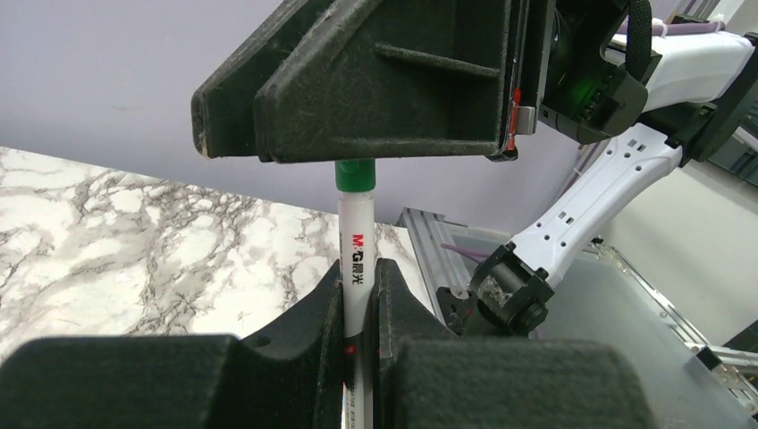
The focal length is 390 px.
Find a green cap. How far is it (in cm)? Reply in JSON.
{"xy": [356, 172], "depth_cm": 10.1}
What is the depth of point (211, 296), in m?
0.445
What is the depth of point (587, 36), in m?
0.213
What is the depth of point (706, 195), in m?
1.992
